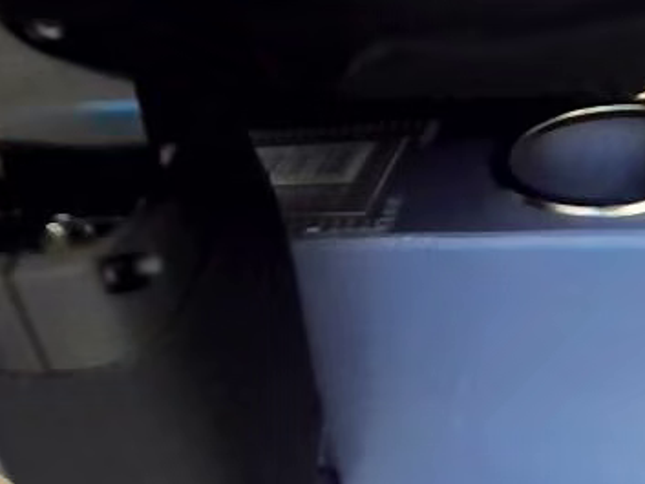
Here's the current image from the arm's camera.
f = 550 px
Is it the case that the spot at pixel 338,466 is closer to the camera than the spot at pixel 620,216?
no
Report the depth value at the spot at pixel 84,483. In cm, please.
Along the camera's viewing axis, the spot at pixel 84,483 is 6.1 centimetres out.
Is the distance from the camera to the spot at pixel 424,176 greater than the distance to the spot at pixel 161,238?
yes
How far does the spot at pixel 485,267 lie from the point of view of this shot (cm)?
Seen from the camera, the spot at pixel 485,267 lies at a depth of 6.6 centimetres.
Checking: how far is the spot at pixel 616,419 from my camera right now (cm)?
Relative to the camera, the spot at pixel 616,419 sits at a depth of 7.0 centimetres.
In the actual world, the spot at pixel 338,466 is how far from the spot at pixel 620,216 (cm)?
The real-world distance between the spot at pixel 338,466 and the spot at pixel 620,216 is approximately 5.8 centimetres.
